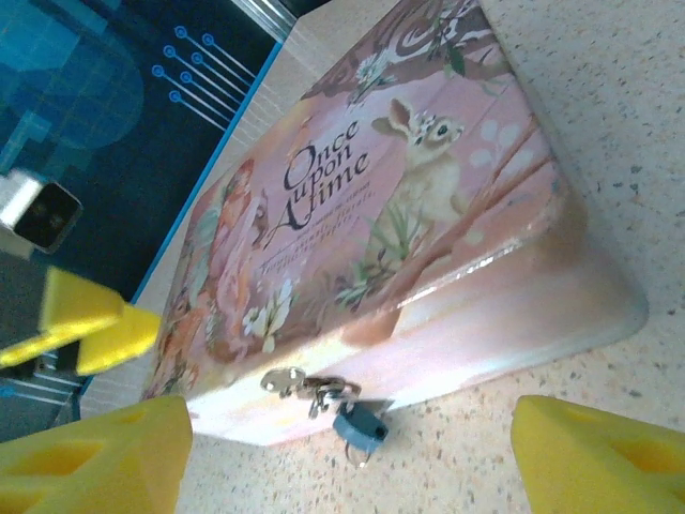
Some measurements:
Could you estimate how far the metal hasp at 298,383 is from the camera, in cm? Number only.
17.1
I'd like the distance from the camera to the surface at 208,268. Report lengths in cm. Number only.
25.3
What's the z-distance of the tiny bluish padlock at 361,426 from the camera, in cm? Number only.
19.4
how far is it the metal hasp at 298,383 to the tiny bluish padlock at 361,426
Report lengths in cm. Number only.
4.4
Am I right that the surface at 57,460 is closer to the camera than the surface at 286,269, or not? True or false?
true
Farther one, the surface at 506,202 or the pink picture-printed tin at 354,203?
pink picture-printed tin at 354,203
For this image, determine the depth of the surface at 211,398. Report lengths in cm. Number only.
19.1
